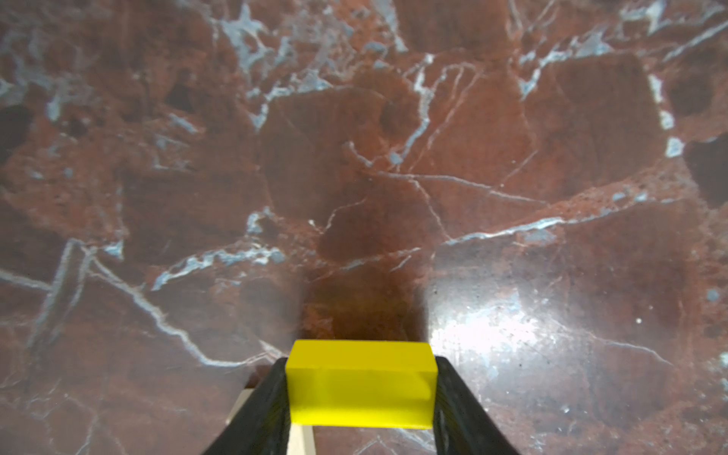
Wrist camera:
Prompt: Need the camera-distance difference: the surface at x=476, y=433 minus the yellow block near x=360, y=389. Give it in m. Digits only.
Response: -0.023

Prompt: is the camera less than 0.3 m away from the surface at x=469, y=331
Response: Yep.

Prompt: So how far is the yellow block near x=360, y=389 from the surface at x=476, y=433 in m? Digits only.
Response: 0.037

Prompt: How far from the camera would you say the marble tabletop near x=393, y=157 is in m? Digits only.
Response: 0.089

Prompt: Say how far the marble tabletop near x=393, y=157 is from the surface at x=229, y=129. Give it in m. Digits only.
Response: 0.057

